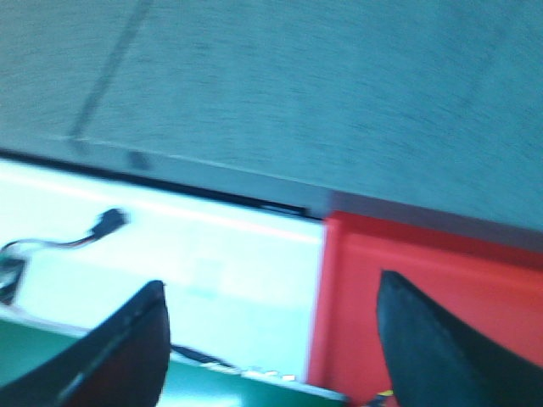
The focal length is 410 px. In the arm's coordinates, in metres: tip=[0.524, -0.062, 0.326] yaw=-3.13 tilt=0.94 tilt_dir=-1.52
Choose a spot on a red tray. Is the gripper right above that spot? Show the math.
Red tray: pixel (489, 283)
Going straight down, the gripper lands at: (297, 403)
Gap right in the picture ≈ 0.197 m
Gap up in the picture ≈ 0.112 m
Picture right, in the arm's axes = (cos(yaw), sin(yaw)) = (cos(-3.13), sin(-3.13)) = (-1.000, -0.012)
Picture up, in the arm's axes = (-sin(yaw), cos(yaw)) = (0.012, -1.000)
Move = gap right · picture right + gap up · picture up = 0.197 · (-1.000, -0.012) + 0.112 · (0.012, -1.000) = (-0.196, -0.114) m
New position = tip + move = (0.524, -0.062) + (-0.196, -0.114) = (0.328, -0.176) m
Distance to move = √((-0.196)² + (-0.114)²) = 0.227 m
Lined up (within 0.02 m)? 0.227 ≥ 0.02, so no
